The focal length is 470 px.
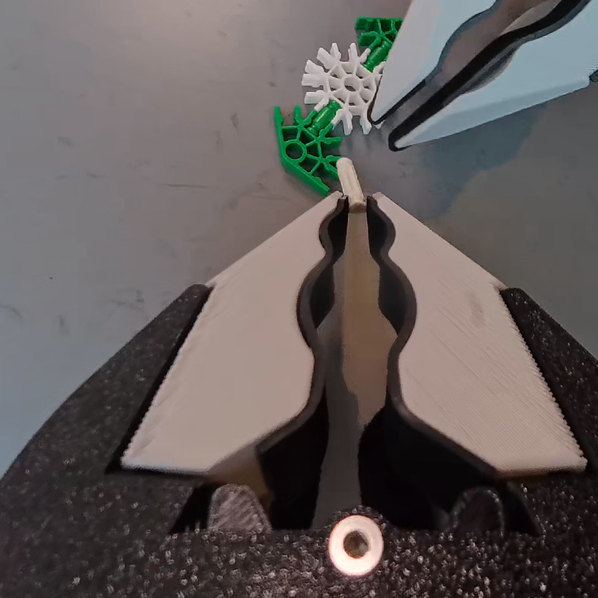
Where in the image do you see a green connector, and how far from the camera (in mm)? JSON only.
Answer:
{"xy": [305, 150], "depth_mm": 170}

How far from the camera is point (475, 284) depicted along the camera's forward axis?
0.307 feet

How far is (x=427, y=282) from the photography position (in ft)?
0.314

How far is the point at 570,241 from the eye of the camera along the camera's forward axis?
7.34 inches

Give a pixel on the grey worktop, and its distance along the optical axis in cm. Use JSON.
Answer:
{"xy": [78, 82], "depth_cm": 16.8}

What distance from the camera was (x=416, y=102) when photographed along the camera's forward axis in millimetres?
181

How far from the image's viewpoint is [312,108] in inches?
6.98

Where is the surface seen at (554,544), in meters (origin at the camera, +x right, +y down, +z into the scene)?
(0.031, 0.029, 0.055)

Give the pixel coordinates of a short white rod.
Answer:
(348,184)

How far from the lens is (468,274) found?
97mm

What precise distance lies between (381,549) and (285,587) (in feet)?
0.036

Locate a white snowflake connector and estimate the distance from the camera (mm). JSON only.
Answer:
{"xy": [341, 85], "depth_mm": 176}

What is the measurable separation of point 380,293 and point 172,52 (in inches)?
5.11

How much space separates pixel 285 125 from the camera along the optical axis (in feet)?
0.574

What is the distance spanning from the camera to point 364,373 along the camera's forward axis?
0.169 meters

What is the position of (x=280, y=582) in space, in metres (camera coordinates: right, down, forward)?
(-0.001, 0.029, 0.054)
